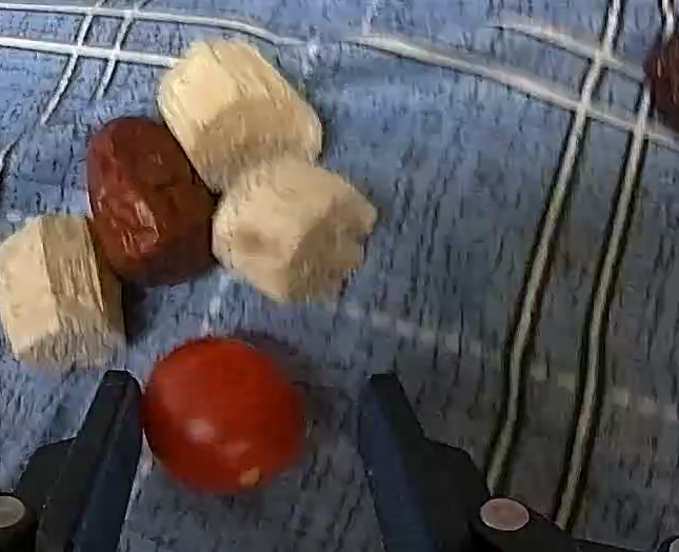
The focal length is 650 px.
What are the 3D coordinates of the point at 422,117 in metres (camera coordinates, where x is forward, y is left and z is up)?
(0.153, -0.021, 0.038)

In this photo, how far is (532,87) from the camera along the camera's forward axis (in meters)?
0.15

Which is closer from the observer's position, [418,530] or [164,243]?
[418,530]

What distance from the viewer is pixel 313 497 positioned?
4.88 inches

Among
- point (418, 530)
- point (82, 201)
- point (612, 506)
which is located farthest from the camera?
point (82, 201)

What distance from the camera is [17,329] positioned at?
0.401 ft

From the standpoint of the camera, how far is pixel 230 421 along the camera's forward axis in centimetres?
10.9

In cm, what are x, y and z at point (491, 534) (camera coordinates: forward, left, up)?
(8.1, -2.1, -3.5)

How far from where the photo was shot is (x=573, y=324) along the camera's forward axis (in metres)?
0.13

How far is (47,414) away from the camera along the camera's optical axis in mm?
136

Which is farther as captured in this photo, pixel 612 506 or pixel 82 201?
pixel 82 201

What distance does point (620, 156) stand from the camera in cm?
14.3

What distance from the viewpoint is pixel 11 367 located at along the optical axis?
14.2 cm

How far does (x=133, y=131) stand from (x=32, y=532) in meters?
0.10

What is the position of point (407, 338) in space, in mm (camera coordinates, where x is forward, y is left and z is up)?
(134, -14, -13)

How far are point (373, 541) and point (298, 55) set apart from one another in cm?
12.1

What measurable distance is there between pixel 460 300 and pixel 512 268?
1.3 centimetres

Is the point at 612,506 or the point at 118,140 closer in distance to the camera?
the point at 612,506

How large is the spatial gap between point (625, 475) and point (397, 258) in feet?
0.22

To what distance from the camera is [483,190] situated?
0.469ft

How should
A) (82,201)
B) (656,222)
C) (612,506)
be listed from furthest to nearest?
(82,201), (656,222), (612,506)

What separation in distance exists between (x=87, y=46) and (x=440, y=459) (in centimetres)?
16.0

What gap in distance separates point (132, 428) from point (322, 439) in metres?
0.04
